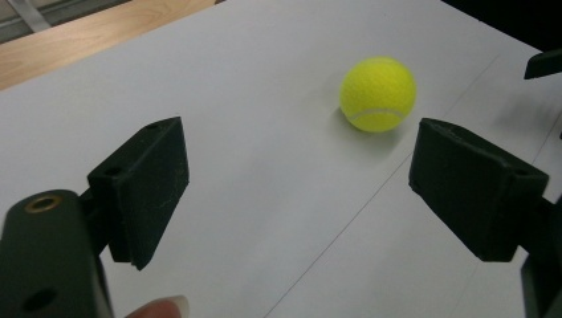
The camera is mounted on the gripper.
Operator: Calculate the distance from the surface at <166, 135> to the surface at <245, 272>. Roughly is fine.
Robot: about 14 cm
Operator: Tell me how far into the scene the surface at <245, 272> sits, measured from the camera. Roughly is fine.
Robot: about 20 cm
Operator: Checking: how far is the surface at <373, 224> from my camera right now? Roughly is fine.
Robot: about 23 cm
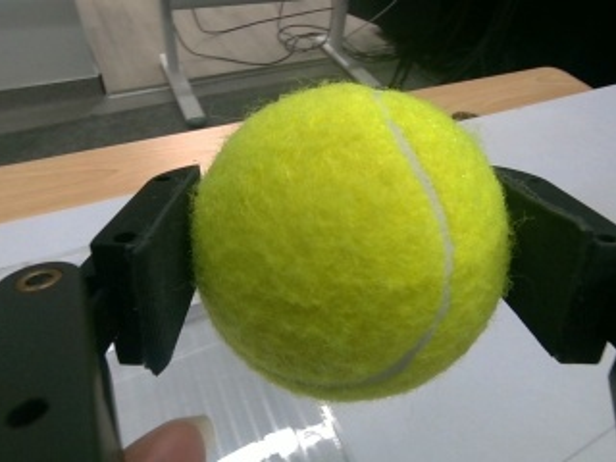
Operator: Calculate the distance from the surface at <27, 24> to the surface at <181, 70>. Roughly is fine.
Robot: about 56 cm
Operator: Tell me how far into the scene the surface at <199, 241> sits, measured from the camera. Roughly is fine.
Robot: about 9 cm
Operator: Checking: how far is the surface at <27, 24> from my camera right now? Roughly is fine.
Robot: about 148 cm
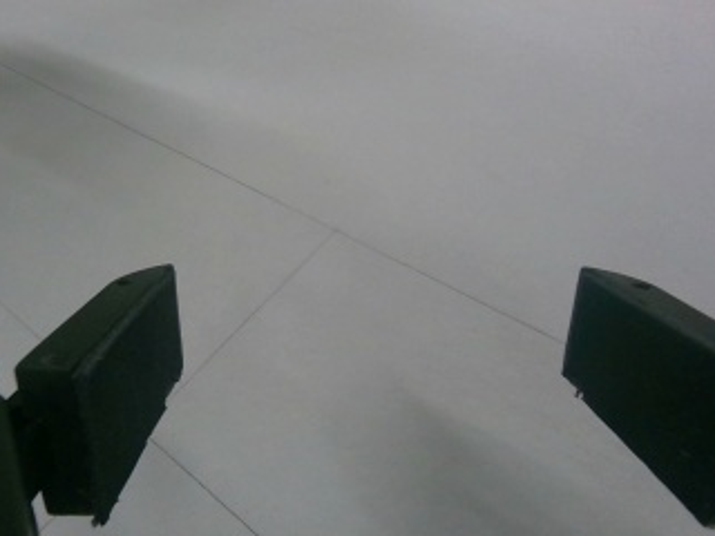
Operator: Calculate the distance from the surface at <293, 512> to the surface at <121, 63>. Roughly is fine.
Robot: about 26 cm
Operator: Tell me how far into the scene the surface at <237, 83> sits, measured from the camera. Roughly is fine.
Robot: about 25 cm
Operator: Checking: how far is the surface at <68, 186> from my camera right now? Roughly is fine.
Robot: about 20 cm
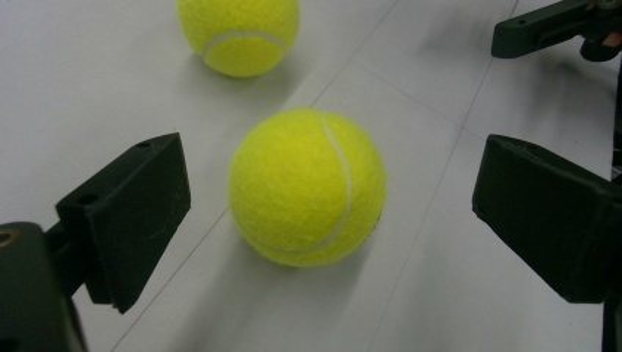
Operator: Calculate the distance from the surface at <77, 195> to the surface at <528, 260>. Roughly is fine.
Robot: about 10 cm
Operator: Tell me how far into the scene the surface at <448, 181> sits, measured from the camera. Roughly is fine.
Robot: about 20 cm
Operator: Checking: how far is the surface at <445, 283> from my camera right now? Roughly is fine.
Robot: about 17 cm
